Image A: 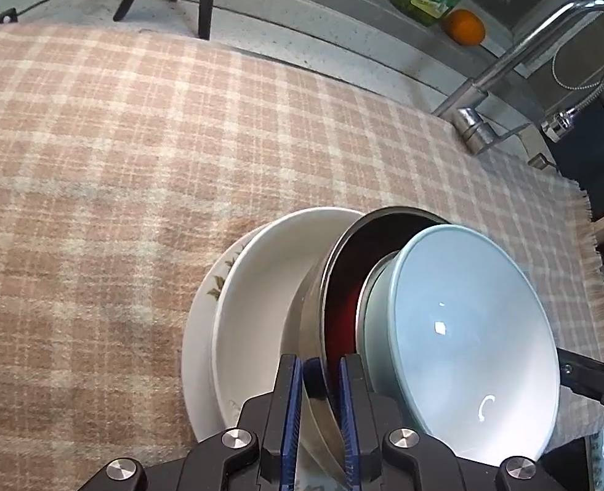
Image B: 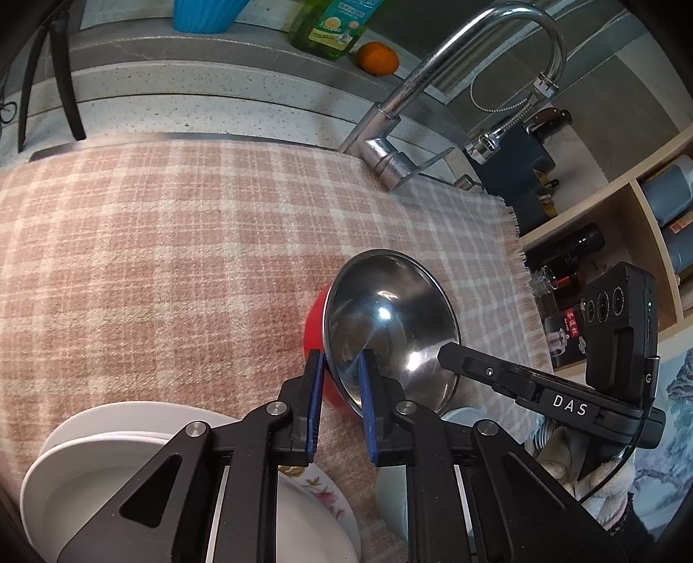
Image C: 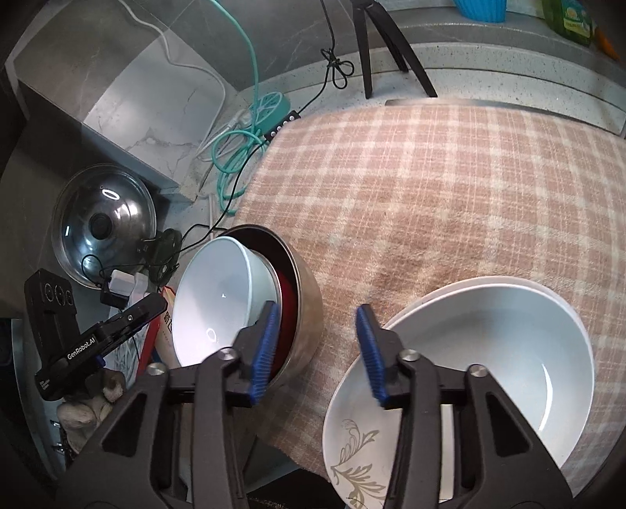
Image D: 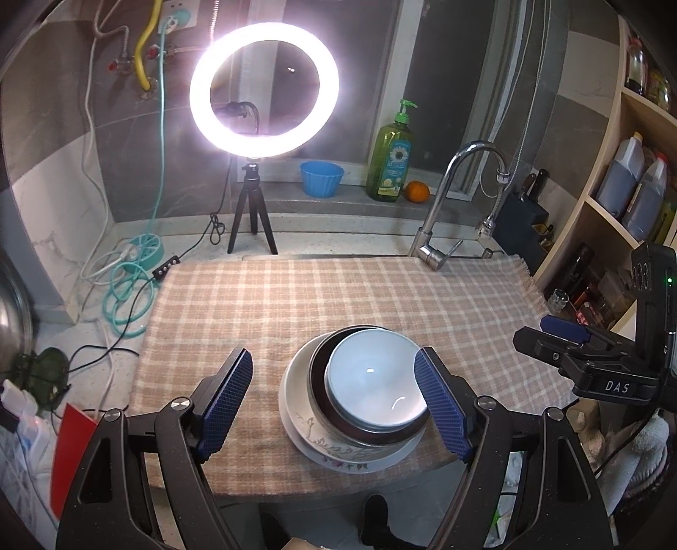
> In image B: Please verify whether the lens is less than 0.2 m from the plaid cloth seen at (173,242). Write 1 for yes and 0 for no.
1
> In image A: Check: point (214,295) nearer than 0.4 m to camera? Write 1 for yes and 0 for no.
1
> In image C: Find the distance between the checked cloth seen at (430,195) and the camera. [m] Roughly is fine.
roughly 0.19 m
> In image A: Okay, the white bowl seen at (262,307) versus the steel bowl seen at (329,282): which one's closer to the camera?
the steel bowl
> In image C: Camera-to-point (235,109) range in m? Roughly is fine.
roughly 0.51 m
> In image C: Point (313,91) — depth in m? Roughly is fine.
roughly 0.41 m
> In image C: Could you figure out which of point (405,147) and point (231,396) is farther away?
point (405,147)
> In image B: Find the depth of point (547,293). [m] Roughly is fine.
roughly 0.43 m
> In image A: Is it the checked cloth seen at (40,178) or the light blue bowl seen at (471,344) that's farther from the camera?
the checked cloth
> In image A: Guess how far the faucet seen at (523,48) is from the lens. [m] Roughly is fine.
roughly 0.36 m
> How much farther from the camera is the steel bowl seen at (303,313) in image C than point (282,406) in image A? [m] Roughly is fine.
0.05 m
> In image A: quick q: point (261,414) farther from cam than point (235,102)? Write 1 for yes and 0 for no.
0
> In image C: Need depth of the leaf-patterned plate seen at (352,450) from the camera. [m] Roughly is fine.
roughly 0.11 m
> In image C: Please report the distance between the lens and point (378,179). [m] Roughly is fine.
roughly 0.23 m
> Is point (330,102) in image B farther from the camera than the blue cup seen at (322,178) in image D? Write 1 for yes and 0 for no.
0
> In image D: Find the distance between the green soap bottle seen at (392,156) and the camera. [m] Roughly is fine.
roughly 0.57 m
